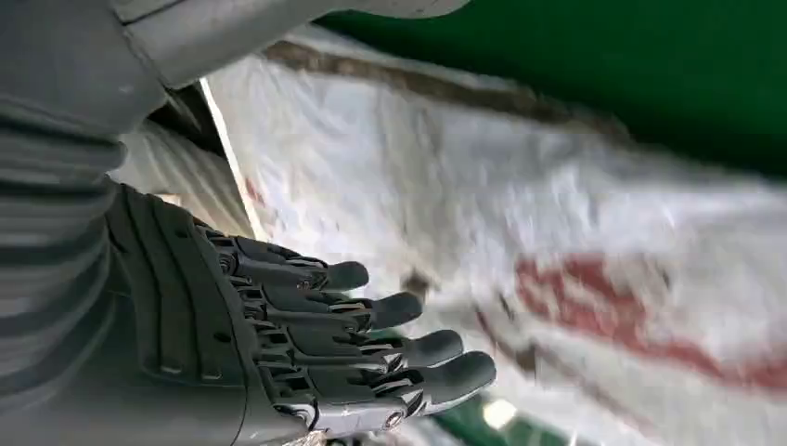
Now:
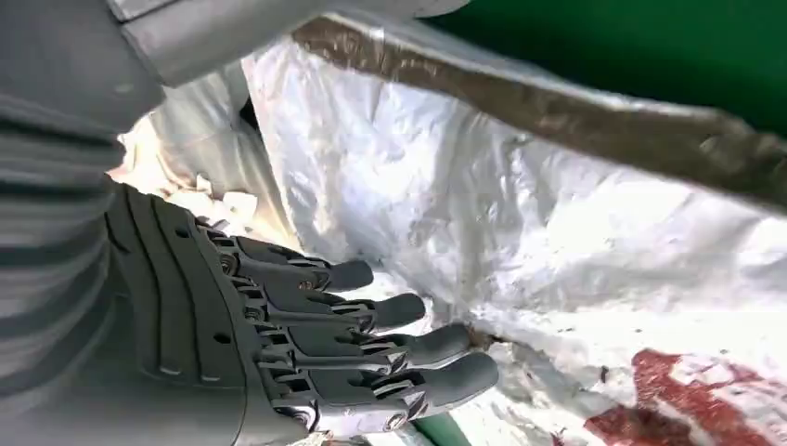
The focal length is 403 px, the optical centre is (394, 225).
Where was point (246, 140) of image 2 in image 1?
[157, 142]
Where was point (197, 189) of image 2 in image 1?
hidden
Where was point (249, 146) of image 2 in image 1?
[161, 147]
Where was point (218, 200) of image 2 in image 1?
hidden
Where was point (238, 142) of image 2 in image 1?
[149, 145]
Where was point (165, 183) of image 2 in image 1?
hidden
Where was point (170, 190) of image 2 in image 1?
hidden
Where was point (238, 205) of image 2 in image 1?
hidden
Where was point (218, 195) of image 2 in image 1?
hidden
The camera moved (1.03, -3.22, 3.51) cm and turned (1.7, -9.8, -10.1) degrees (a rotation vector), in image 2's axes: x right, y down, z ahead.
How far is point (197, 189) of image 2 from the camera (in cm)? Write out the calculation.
In image 1: hidden, so can't triangulate
Depth ≈ 82.6 cm
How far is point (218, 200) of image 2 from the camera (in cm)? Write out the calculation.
In image 1: hidden, so can't triangulate
Depth ≈ 83.5 cm
